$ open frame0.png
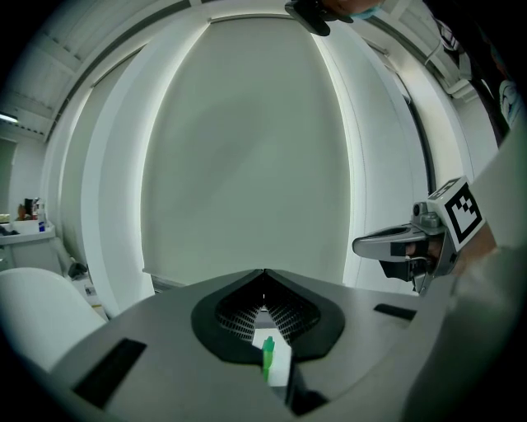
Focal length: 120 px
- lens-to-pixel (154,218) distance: 41.4 centimetres
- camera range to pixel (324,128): 38.0 centimetres
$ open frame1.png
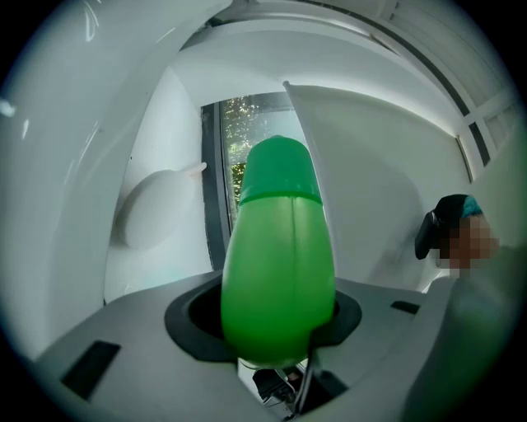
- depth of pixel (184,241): 26.6 centimetres
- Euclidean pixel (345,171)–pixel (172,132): 44.2 centimetres
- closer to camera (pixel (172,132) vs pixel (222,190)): pixel (172,132)
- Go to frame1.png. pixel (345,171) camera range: 26.7 centimetres
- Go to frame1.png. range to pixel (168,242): 21.5 centimetres
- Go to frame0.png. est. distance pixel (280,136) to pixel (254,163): 13.1 centimetres
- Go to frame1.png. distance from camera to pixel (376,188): 25.9 centimetres
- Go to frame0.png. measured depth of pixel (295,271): 40.3 centimetres
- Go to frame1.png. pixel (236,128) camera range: 69.1 centimetres
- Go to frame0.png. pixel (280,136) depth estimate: 38.6 centimetres
